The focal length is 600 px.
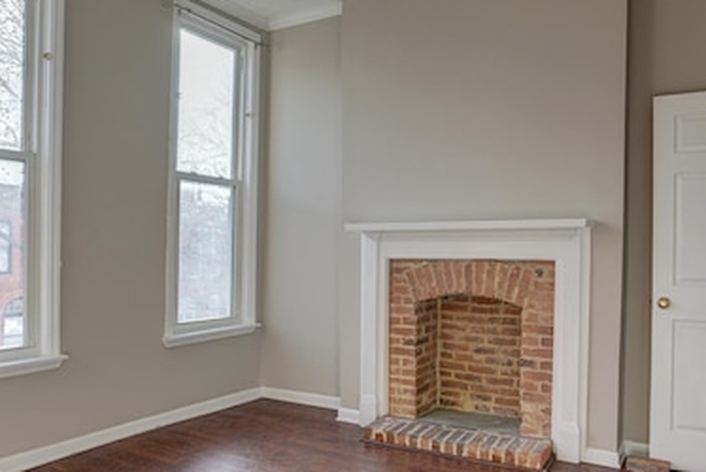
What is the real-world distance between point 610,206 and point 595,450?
143cm

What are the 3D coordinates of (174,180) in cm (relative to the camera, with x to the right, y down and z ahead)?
(-124, -38, 432)

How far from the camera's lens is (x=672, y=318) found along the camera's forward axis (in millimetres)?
3280

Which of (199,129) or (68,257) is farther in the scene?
(199,129)

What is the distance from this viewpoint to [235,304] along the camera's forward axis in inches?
192

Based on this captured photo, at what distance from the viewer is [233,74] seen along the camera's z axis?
4.86 m

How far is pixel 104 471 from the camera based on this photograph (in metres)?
3.34

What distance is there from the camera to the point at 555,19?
364 centimetres

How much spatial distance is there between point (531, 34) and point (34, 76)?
2905 mm

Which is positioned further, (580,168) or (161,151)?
(161,151)

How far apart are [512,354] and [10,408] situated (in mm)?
3087

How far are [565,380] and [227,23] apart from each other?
353 cm

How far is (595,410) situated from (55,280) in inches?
127

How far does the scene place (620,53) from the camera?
11.3 ft

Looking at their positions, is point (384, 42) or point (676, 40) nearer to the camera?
point (676, 40)

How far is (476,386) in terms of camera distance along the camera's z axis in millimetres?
4255

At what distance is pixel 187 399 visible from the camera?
14.4ft

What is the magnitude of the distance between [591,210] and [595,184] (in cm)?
16

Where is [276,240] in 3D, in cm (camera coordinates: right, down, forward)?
(-62, 5, 502)

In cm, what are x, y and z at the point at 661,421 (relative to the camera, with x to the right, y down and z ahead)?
(177, 107, 329)

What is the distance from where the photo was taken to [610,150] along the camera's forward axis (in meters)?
3.45
